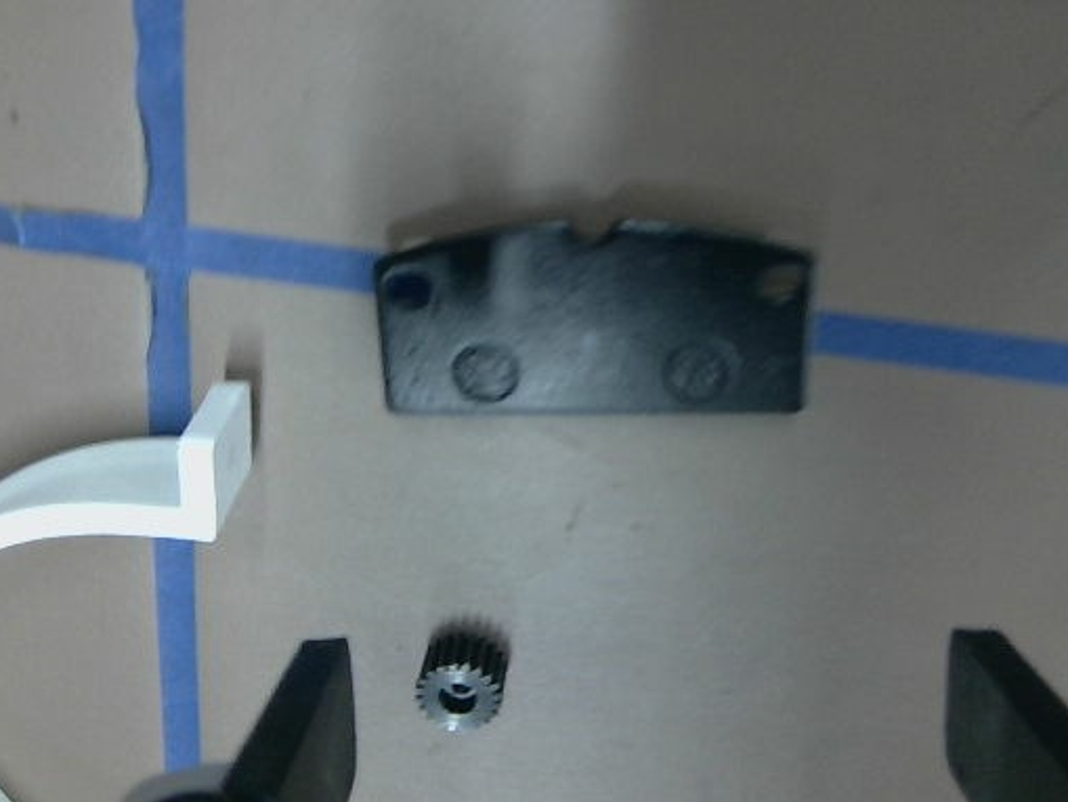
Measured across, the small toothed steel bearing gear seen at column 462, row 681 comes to 20 mm.
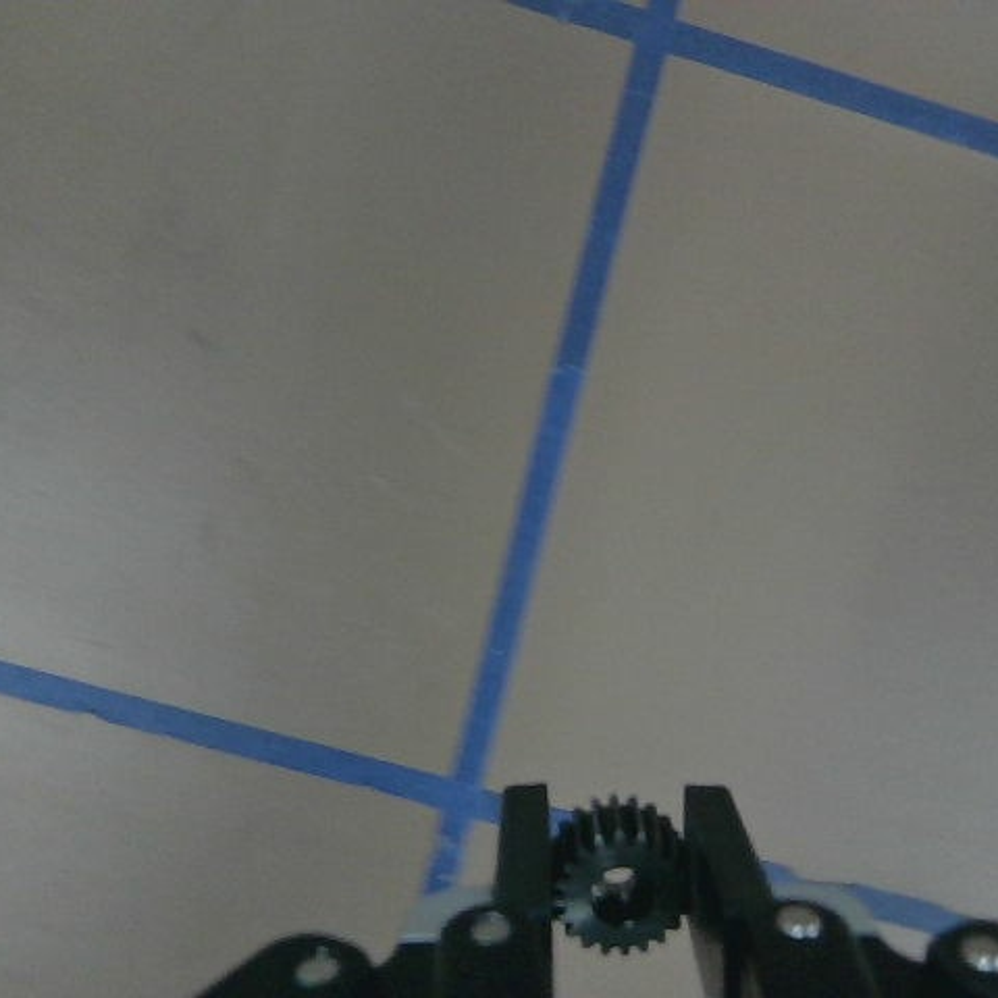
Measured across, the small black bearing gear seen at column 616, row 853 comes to 18 mm.
